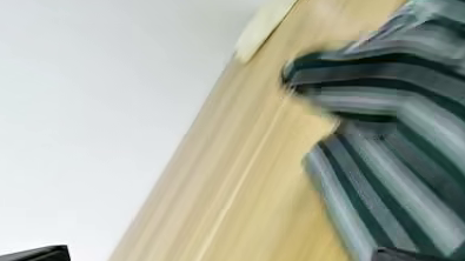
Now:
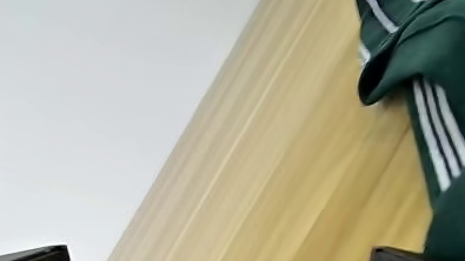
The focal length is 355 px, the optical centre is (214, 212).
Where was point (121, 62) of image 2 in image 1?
[109, 162]
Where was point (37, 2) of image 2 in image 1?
[33, 111]
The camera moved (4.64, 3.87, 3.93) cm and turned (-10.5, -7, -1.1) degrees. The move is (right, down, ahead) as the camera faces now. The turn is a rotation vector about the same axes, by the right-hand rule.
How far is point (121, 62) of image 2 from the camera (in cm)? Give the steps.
In image 1: (109, 162)
Lens distortion: small
Without the rotation = (109, 162) rotated by (10.5, 7, 1.1) degrees = (153, 94)
Disparity in x = 153 - 121 = 32 px
Pixels from centre = 153 - 214 = -61 px
Depth = (focal length * move right - pixels from centre * move ahead) / disparity = (355 * 4.64 - (-61) * 3.93) / 32 = (1647.2 - (-239.73)) / 32 = 1886.93 / 32 = 59.0 cm
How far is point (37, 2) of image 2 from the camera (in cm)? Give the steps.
In image 1: (33, 111)
Lens distortion: small
Without the rotation = (33, 111) rotated by (10.5, 7, 1.1) degrees = (77, 41)
Disparity in x = 77 - 37 = 40 px
Pixels from centre = 77 - 214 = -137 px
Depth = (focal length * move right - pixels from centre * move ahead) / disparity = (355 * 4.64 - (-137) * 3.93) / 40 = (1647.2 - (-538.41)) / 40 = 2185.61 / 40 = 54.6 cm
